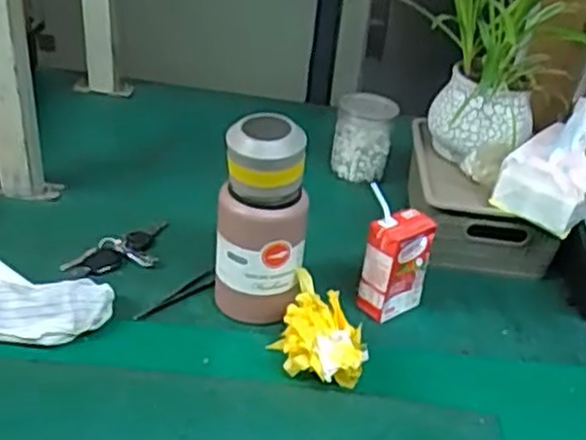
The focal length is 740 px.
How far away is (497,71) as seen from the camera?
2.857ft

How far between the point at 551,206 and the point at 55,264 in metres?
0.537

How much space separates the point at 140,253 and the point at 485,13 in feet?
1.608

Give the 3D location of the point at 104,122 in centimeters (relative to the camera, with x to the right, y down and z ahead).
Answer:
(-27.5, -13.7, 113.0)

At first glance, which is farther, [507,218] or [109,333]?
[507,218]

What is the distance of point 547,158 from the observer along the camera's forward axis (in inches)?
31.90

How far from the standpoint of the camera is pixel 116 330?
72.7cm

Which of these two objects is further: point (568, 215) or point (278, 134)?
point (568, 215)

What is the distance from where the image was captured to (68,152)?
3.435ft

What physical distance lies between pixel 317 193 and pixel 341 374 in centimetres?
41.0

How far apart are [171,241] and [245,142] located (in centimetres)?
24.6

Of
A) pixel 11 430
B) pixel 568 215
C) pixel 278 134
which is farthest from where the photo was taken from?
pixel 568 215

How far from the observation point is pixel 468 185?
921mm

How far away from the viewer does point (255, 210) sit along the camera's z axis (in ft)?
2.327

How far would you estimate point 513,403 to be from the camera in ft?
2.292

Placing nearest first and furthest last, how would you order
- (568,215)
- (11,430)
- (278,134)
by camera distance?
(11,430), (278,134), (568,215)

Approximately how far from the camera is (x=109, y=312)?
28.93 inches

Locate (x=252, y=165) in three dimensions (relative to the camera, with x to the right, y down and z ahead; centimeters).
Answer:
(-3.6, -4.7, 68.5)

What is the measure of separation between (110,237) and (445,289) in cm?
38.4

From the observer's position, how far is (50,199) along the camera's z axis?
929 millimetres

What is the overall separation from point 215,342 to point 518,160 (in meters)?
0.388

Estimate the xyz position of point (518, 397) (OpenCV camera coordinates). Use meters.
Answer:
(0.222, 0.175, 0.706)

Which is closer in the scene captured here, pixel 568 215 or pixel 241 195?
pixel 241 195
